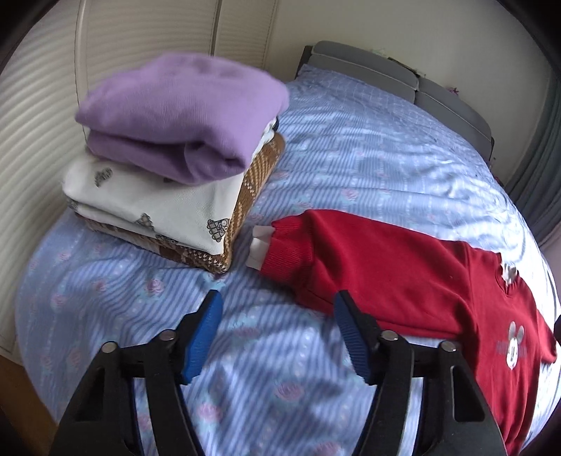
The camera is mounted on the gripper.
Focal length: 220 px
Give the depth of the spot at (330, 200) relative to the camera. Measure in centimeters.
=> 27.5 cm
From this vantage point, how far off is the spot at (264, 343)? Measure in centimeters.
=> 15.8 cm
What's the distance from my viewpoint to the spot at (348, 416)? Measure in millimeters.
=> 121 mm
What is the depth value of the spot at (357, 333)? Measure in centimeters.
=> 7.9 cm
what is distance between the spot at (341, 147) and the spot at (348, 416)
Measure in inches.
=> 16.6 in
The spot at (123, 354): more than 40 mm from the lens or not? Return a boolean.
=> true
